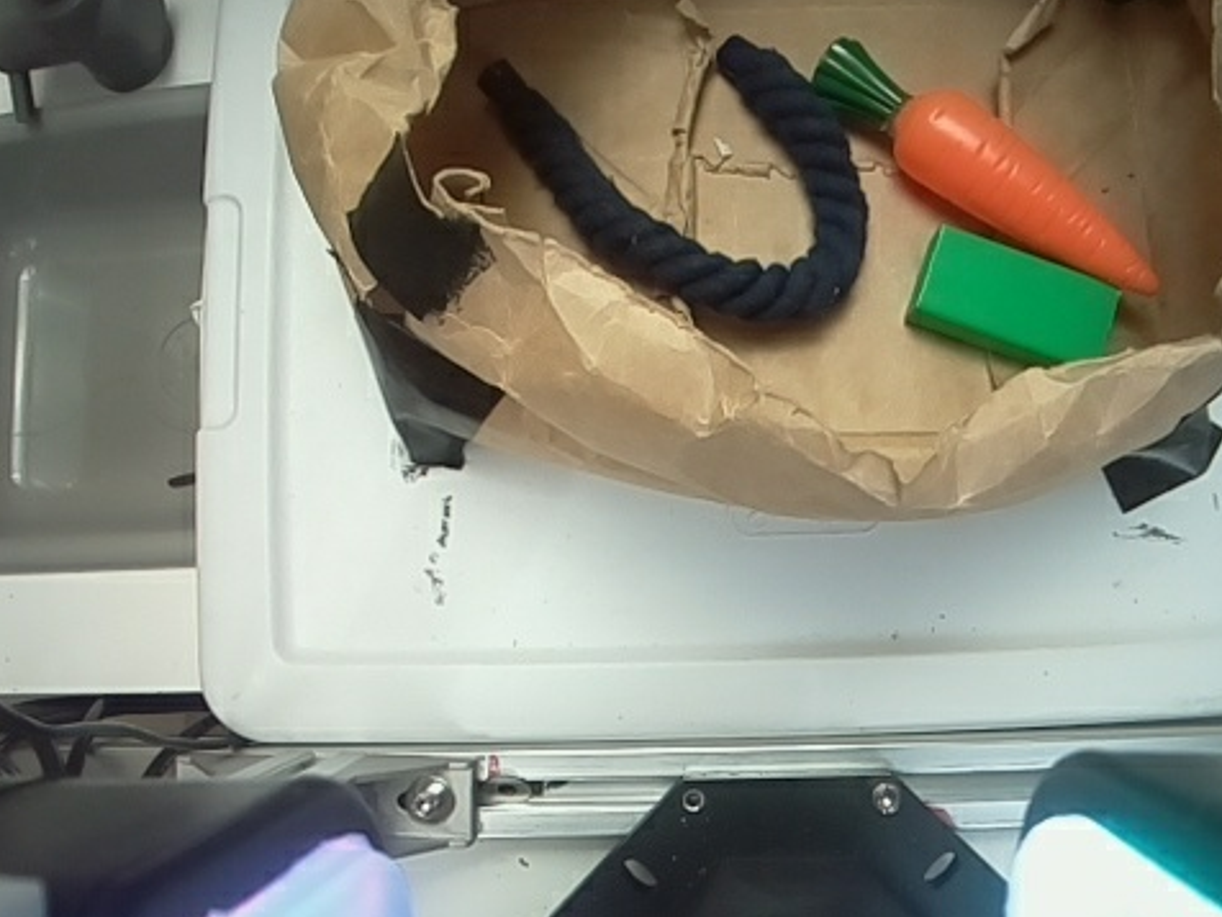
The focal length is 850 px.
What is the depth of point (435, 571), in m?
0.28
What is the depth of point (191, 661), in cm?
29.6
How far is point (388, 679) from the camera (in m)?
0.28
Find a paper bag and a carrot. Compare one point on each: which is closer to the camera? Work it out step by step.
Paper bag: at (740, 432), depth ≈ 15.9 cm
Carrot: at (1015, 188), depth ≈ 25.6 cm
Depths: 15.9 < 25.6
Closer: paper bag
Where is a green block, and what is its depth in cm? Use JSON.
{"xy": [1010, 296], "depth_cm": 26.1}
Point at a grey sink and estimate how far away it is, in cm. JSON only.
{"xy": [37, 340], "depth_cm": 34.7}
